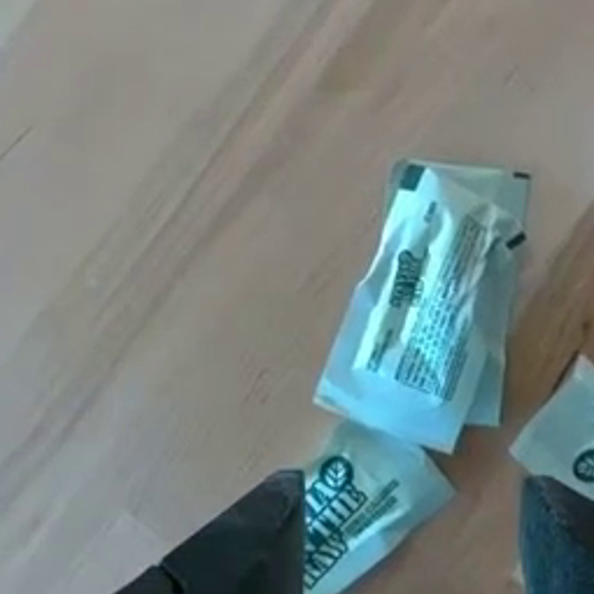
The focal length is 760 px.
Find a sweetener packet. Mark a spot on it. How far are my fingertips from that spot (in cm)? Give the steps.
Where the fingertips would meet: at (424, 517), depth ≈ 11.0 cm
Sweetener packet: at (420, 343), depth ≈ 17.6 cm
Ahead = object depth - fingertip depth = 17.6 - 11.0 = 6.6 cm
Right of the fingertips ≈ 0.5 cm
Down from the fingertips ≈ -2.9 cm
Distance = sqrt(ahead^2 + right^2 + down^2) = sqrt(6.6^2 + 0.5^2 + (-2.9)^2) = 7.2 cm
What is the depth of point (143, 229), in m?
0.185
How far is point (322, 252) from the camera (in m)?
0.185
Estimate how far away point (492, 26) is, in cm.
18.0
